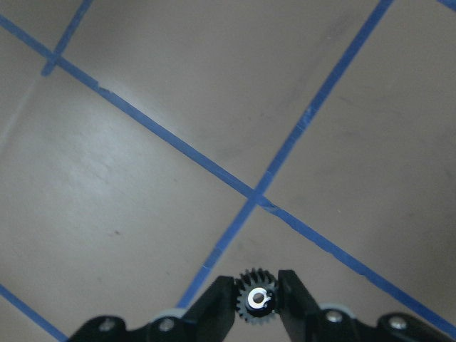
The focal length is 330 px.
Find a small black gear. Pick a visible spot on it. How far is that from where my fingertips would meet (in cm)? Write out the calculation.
Where the fingertips would meet: pixel (253, 290), depth ≈ 16.0 cm
Small black gear: pixel (257, 285), depth ≈ 14.3 cm
Forward = object depth - fingertip depth = 14.3 - 16.0 = -1.7 cm
Right of the fingertips ≈ 0.0 cm
Down from the fingertips ≈ -0.8 cm
Distance = sqrt(forward^2 + right^2 + down^2) = sqrt((-1.7)^2 + 0.0^2 + (-0.8)^2) = 1.9 cm
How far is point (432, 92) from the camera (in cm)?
29.4
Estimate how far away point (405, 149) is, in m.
0.30
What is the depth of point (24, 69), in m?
0.34
